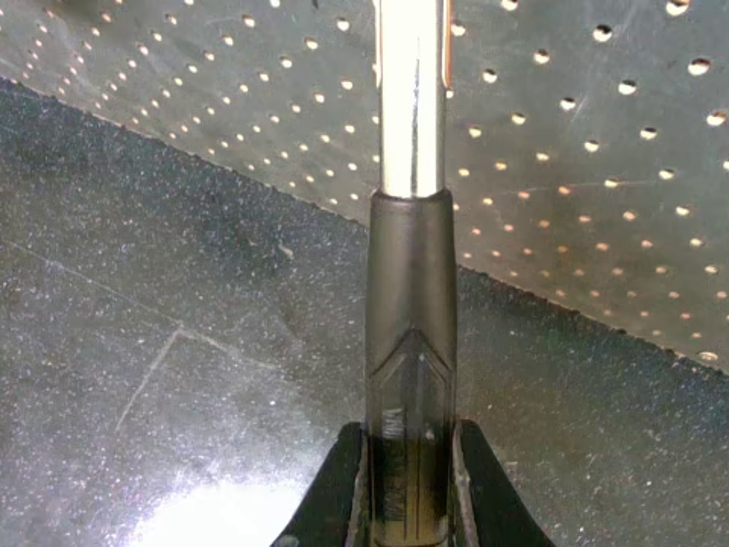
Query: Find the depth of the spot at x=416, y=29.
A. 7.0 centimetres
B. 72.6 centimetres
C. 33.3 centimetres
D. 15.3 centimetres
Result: A.
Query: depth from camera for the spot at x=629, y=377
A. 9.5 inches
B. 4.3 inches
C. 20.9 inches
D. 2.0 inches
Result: A.
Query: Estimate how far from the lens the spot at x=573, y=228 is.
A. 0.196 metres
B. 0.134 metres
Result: A.
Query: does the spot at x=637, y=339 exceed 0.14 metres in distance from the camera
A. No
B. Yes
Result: B.
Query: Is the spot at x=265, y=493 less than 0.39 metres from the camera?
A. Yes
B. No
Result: A.
